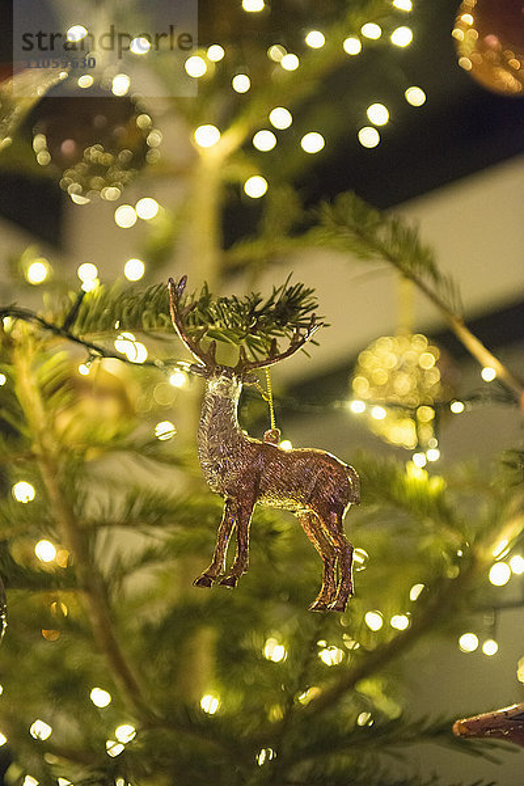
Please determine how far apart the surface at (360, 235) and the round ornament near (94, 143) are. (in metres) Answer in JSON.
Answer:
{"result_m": 0.169}
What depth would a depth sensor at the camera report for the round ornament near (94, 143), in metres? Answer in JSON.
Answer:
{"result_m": 0.784}
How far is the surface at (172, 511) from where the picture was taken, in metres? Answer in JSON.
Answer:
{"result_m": 0.680}
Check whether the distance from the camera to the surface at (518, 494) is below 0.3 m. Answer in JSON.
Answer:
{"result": false}
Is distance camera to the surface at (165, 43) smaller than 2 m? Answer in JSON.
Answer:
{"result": true}
